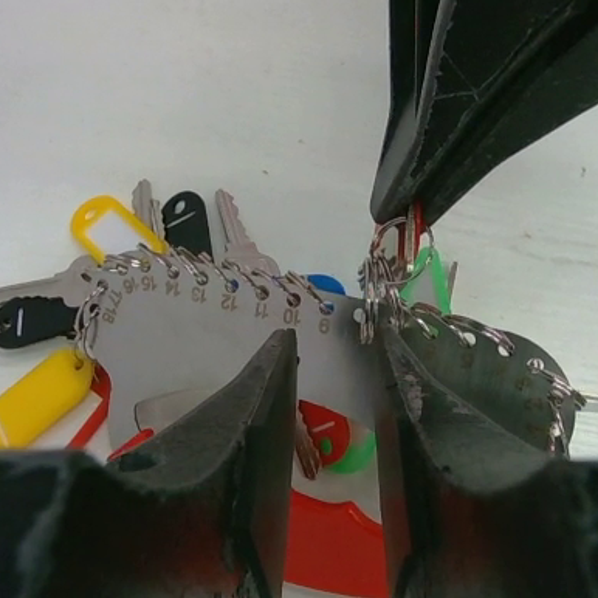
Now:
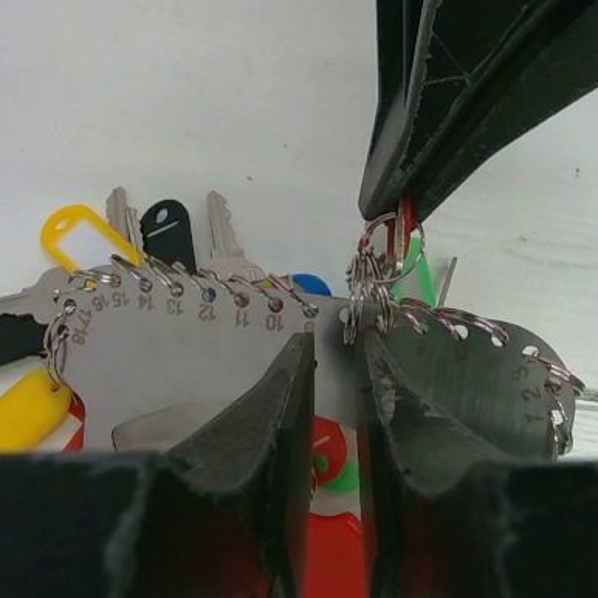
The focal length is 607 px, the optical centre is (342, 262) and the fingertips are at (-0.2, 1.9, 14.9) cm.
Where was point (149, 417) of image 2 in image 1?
[170, 396]
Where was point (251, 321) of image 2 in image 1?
[270, 313]
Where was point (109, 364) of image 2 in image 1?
[136, 344]
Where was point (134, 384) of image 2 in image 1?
[151, 364]
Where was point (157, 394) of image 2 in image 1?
[179, 375]
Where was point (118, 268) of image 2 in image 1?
[146, 255]
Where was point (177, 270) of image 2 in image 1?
[203, 260]
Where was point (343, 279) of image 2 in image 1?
[355, 279]
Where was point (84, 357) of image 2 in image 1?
[113, 335]
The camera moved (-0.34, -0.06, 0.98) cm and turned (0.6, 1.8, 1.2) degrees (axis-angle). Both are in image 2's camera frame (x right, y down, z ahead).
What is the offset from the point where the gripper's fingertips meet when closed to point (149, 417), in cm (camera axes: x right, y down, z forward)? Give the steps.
Match in image 1: (170, 396)
Lens distortion: small
With the camera's turn undone = (170, 396) rotated by (-0.6, -1.8, -1.2) degrees = (152, 408)
Disparity in y = 408 - 417 = -9 px, too small to triangulate
Depth: about 16.9 cm
Right of the camera = (x - centre x) * depth / focal length = (149 - 342) * 16.9 / 607 = -5.4 cm
Down from the camera = (y - centre y) * depth / focal length = (417 - 262) * 16.9 / 607 = 4.3 cm
From the fingertips = (right, down, depth) - fingertips = (-5.4, 4.3, 16.9) - (-0.2, 1.9, 14.9) = (-5.2, 2.4, 2.0) cm
Is that point where the fingertips would close? no
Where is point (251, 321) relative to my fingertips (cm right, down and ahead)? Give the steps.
Match in image 1: (270, 313)
Lens distortion: small
With the camera's turn undone = (270, 313) rotated by (-0.6, -1.8, -1.2) degrees = (252, 321)
Disparity in x = 252 - 251 = 1 px, too small to triangulate
Depth: about 16.3 cm
Right of the camera = (x - centre x) * depth / focal length = (251 - 342) * 16.3 / 607 = -2.4 cm
Down from the camera = (y - centre y) * depth / focal length = (321 - 262) * 16.3 / 607 = 1.6 cm
From the fingertips = (right, down, depth) - fingertips = (-2.4, 1.6, 16.3) - (-0.2, 1.9, 14.9) = (-2.2, -0.3, 1.4) cm
Is that point where the fingertips would close? maybe
